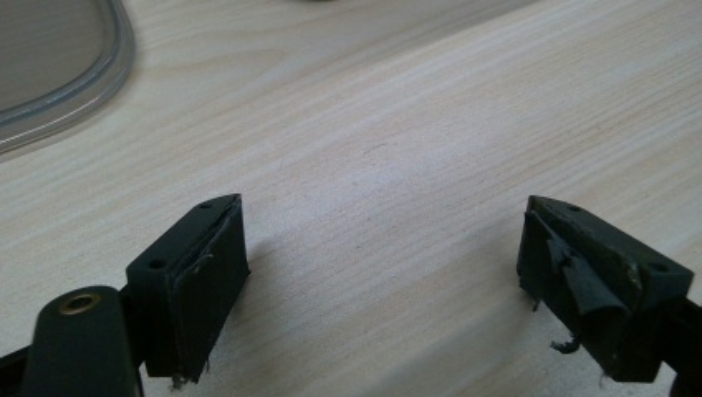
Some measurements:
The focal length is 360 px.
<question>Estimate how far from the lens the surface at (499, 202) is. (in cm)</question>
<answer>Estimated at 11.0 centimeters.</answer>
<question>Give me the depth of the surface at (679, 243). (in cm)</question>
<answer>Depth: 10.3 centimeters.</answer>
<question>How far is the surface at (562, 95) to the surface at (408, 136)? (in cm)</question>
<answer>Straight line: 6.1 centimeters.</answer>
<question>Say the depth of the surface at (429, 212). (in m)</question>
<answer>That's 0.109 meters.</answer>
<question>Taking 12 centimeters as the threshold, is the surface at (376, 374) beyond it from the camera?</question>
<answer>no</answer>
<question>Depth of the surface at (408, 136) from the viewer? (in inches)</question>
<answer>Approximately 4.8 inches.</answer>
